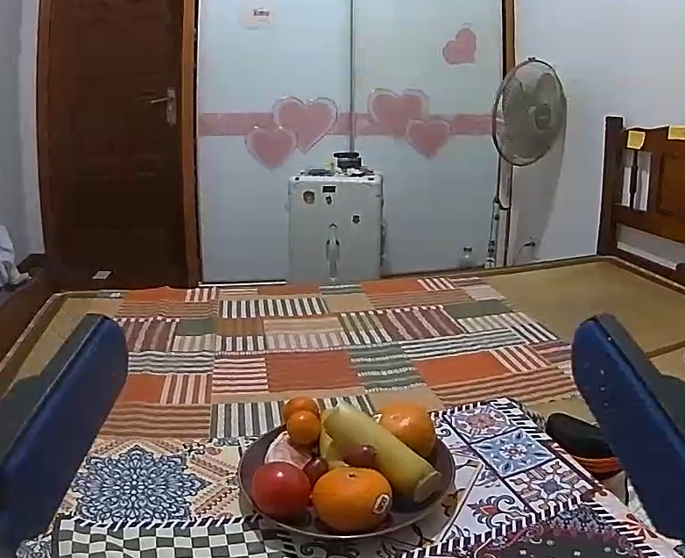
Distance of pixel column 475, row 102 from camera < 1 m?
No
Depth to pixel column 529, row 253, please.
2.45 m
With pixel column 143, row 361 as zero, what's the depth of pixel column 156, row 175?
1.66 m
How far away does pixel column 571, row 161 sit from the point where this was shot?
2.06 m
